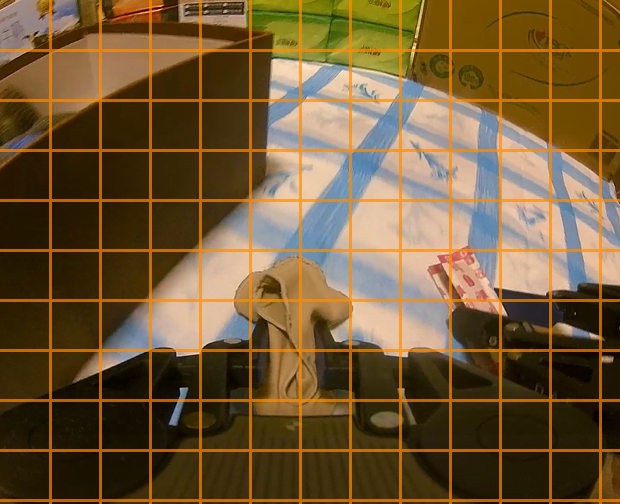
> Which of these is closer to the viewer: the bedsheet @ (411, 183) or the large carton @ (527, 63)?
The bedsheet.
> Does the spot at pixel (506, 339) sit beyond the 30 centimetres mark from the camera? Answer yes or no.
No.
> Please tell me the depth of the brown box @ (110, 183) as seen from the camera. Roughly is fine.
~11 centimetres.
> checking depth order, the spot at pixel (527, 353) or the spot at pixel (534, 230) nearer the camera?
The spot at pixel (527, 353).
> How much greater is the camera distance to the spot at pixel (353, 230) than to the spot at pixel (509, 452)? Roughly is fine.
~18 centimetres.
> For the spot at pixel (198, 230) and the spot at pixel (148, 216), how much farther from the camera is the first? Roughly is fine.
~5 centimetres.
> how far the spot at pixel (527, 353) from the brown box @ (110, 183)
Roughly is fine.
~18 centimetres.
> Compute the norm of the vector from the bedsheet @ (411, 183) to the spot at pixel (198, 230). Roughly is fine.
~18 centimetres.
